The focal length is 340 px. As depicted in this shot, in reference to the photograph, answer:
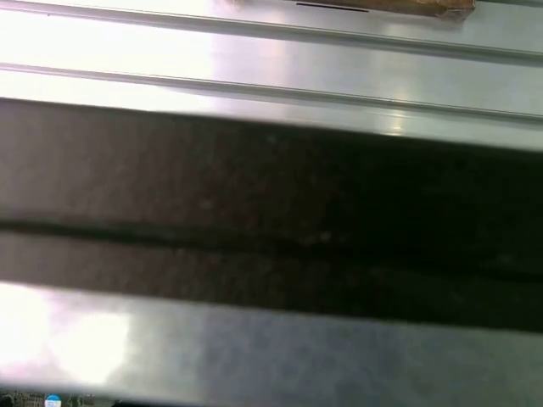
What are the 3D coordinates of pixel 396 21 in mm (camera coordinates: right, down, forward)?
(78, -114, 205)

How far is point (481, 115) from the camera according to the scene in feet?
0.674

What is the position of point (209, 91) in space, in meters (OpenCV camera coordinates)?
(-0.037, -0.070, 0.203)

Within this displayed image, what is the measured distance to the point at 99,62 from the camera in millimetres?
202

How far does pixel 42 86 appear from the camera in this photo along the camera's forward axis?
0.663ft

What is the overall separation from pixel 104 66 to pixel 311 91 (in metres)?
0.126

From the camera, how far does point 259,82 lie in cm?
20.3

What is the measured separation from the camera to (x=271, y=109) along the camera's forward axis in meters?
0.204

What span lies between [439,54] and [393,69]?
3.1 cm

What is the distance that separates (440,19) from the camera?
206mm

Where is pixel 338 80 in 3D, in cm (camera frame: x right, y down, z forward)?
(4.2, -7.6, 20.3)

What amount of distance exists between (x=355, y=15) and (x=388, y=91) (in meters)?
0.051

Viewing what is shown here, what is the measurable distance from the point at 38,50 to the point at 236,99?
0.404 ft

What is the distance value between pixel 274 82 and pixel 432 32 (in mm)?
103

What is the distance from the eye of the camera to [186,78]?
0.665 ft

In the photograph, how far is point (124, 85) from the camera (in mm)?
203

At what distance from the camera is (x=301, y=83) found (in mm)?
203

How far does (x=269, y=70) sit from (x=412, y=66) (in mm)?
88
